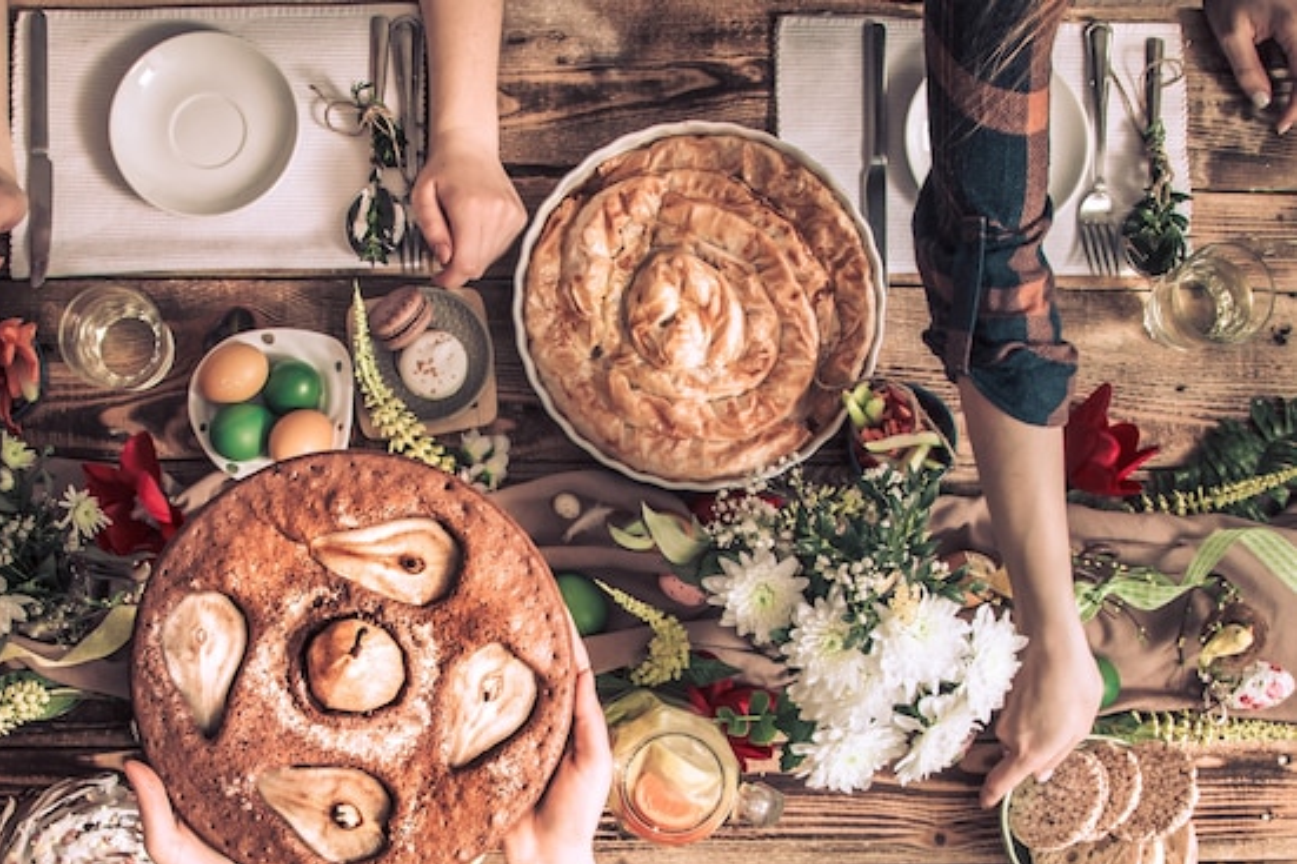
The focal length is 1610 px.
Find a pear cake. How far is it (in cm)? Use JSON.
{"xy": [354, 674], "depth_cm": 101.4}
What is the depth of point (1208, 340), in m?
1.378
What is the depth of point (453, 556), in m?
1.033
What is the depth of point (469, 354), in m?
1.340
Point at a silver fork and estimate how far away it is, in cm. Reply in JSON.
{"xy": [1100, 196], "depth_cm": 135.2}
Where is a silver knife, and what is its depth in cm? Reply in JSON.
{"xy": [38, 151], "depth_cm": 133.8}
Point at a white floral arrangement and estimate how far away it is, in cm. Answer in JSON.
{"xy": [850, 622], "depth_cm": 107.4}
